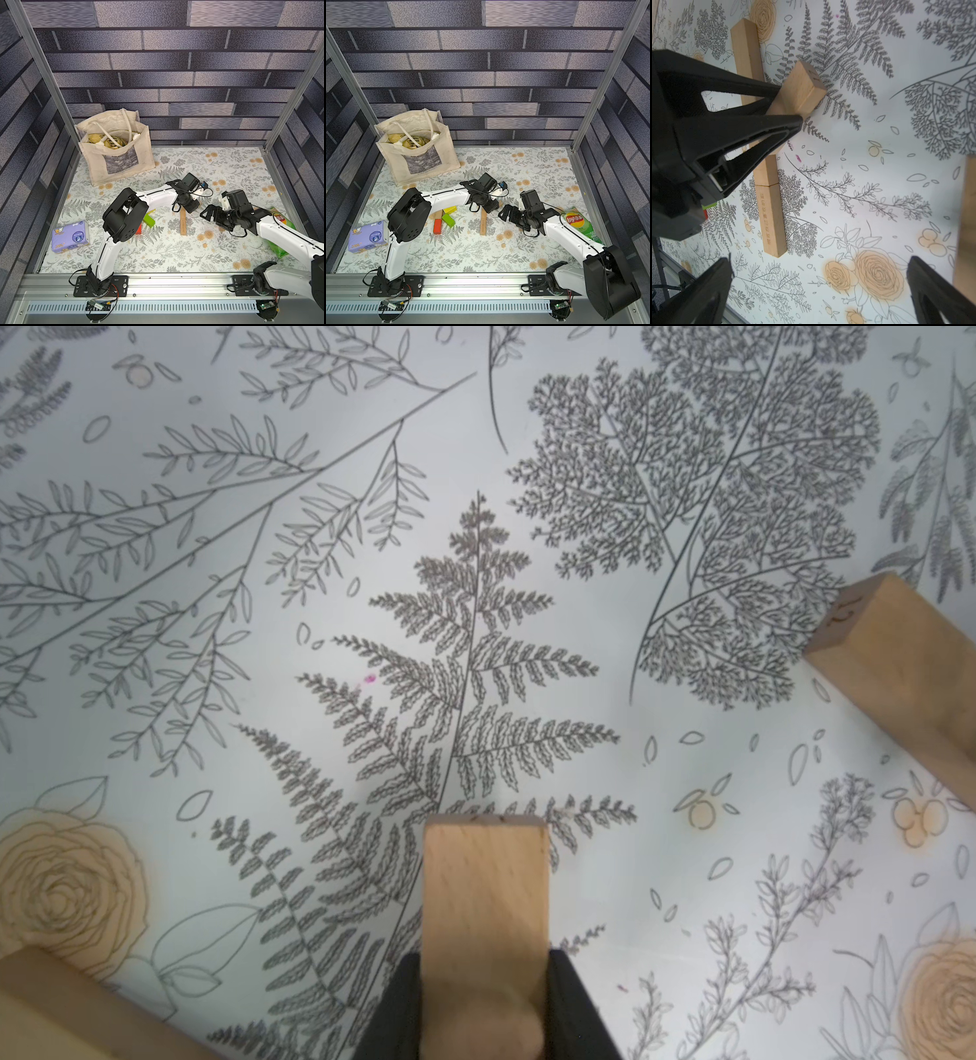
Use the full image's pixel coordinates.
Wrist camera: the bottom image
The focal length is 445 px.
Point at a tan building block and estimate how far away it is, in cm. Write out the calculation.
Position in the image: (485, 910)
Edge pixels: (421, 967), (547, 969)
Span in the image = √((547 − 421)² + (969 − 967)²) = 126 px
True span ≈ 2.5 cm
Depth = focal length × true span ÷ span in the image = 445 × 2.5 ÷ 126 = 8.8 cm
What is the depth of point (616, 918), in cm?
11.6
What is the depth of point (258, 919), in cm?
10.6
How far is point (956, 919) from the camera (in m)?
0.127
